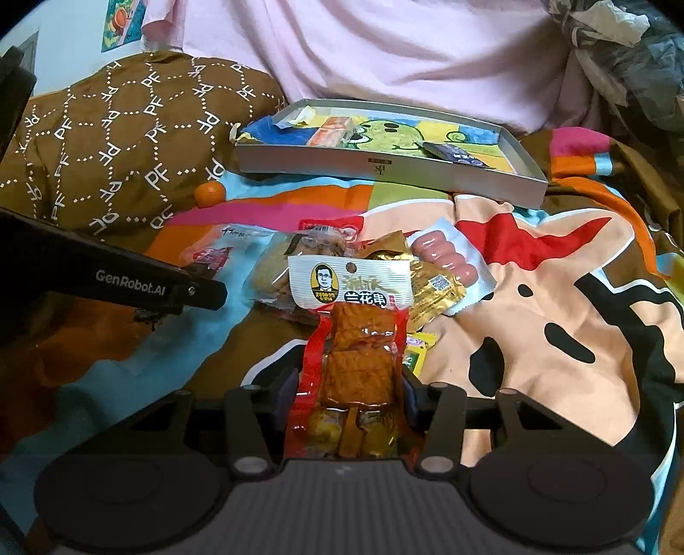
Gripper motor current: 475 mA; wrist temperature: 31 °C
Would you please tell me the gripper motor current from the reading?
The gripper motor current is 475 mA.
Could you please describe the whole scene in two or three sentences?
A black gripper is holding up a packaged snack in a clear and red wrapper, with several other packets lying behind it on a colourful cloth printed with a cartoon face. Further back there is a shallow grey box with a blue and yellow inside and a few items in it. A pink cloth hangs in the background, and part of a black robot arm comes in from the left.
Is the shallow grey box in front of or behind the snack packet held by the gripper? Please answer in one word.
Behind
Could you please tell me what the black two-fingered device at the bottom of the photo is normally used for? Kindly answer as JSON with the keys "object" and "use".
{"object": "gripper", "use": "grasping and holding objects"}
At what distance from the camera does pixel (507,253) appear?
The z-distance from the camera to pixel (507,253) is 0.256 m.
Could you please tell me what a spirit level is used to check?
A spirit level is used to check whether a surface is perfectly horizontal or vertical.
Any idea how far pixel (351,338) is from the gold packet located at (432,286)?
The gold packet located at (432,286) lies at a distance from pixel (351,338) of about 0.105 m.
